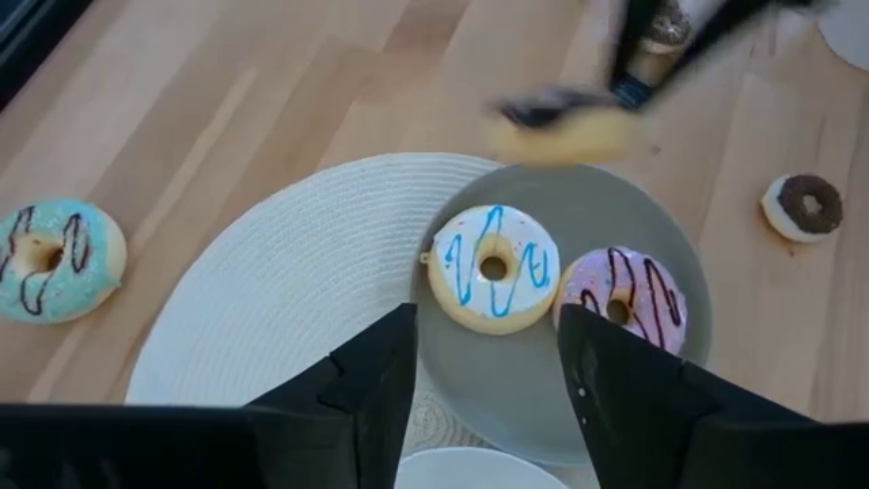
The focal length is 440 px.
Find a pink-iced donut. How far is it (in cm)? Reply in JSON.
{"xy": [625, 299], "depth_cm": 27.7}
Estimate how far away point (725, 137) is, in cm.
34.8
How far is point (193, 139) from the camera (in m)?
0.327
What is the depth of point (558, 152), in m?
0.208
